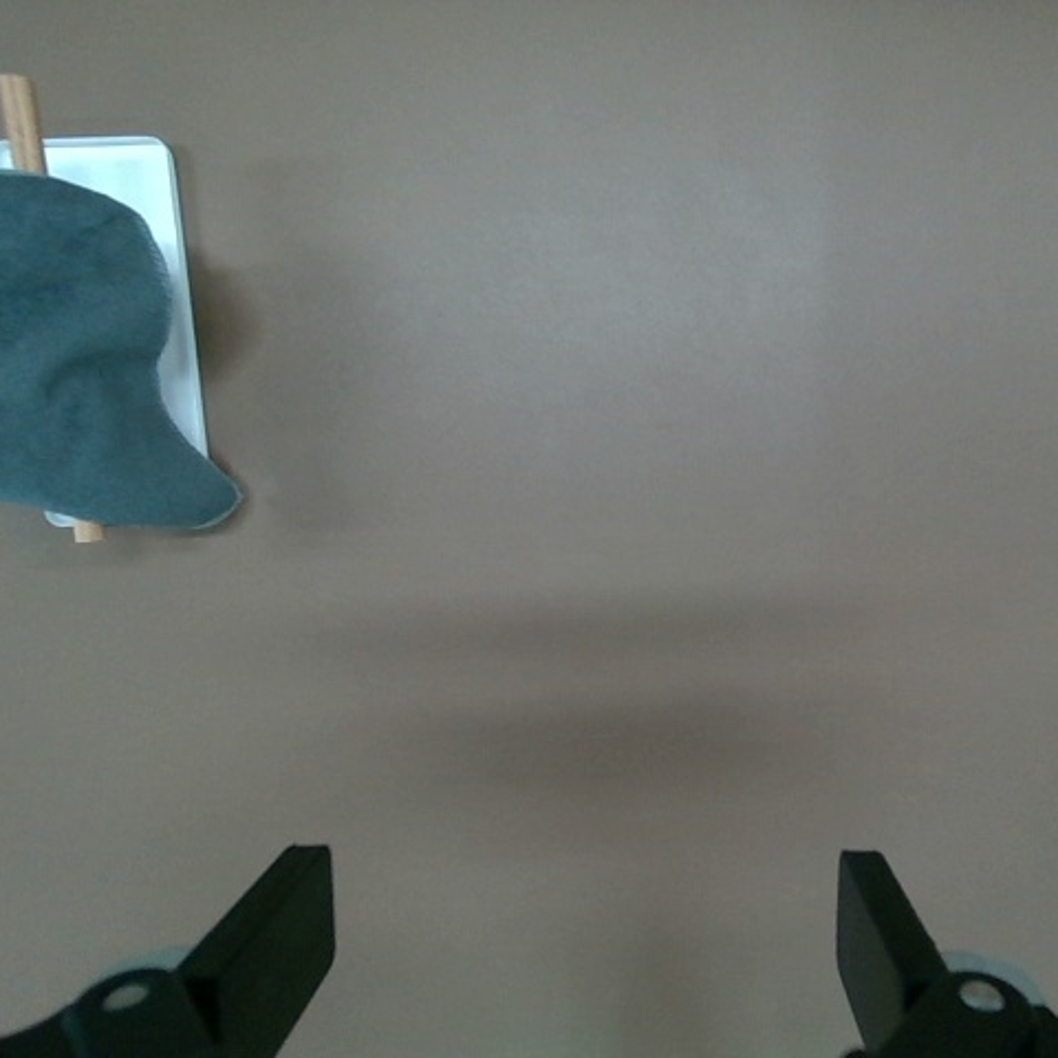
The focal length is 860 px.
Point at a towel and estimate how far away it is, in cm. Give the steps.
Location: (51, 292)
Opposite edges: (85, 190), (85, 519)
Span in pixels = 519 − 190 = 329 px
Actual span ≈ 17.1 cm
Depth = focal length × actual span / span in pixels = 860 × 17.1 / 329 = 44.7 cm
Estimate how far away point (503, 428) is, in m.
0.565
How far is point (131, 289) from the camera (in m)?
0.452
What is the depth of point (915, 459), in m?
0.577
